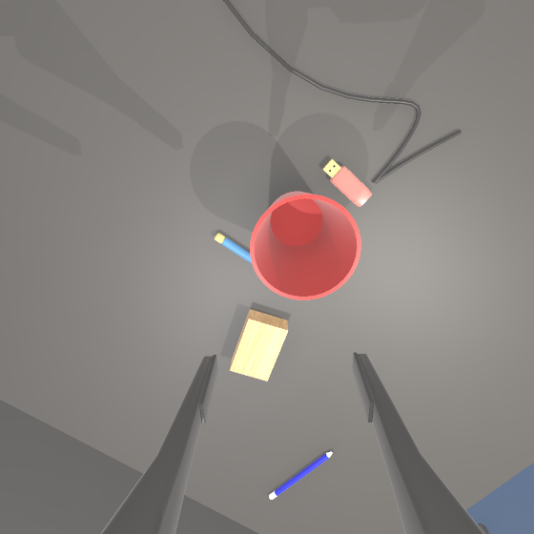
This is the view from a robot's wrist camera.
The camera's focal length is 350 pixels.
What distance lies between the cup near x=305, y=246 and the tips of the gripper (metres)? ~0.183 metres
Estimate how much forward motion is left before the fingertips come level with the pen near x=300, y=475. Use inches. ~7.0 inches
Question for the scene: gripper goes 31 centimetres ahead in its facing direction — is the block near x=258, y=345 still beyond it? No
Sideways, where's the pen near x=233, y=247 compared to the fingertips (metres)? Left 0.047 metres
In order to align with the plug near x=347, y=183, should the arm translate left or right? Right
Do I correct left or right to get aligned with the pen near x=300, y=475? Right
